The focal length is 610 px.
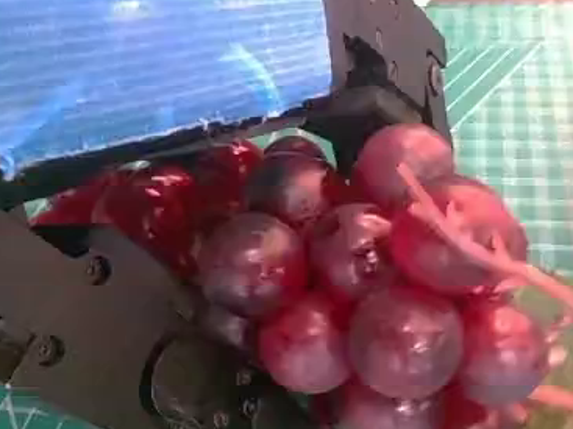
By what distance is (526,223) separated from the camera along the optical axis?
0.185 m

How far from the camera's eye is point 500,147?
0.705 ft

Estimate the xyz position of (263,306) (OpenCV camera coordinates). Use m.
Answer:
(-0.003, 0.014, 0.095)

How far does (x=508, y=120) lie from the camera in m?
0.225

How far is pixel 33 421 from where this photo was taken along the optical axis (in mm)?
163

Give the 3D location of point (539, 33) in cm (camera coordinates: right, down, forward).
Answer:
(11.4, -8.2, 27.0)

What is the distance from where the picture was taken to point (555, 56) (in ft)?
0.832

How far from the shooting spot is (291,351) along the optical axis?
0.095 meters

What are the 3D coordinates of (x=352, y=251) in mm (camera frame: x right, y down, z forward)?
(10, 6, 90)

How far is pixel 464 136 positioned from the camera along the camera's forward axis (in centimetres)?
22.3

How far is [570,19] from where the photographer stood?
0.904ft

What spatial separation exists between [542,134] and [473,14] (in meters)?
0.101

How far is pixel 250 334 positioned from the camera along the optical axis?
9.6 centimetres
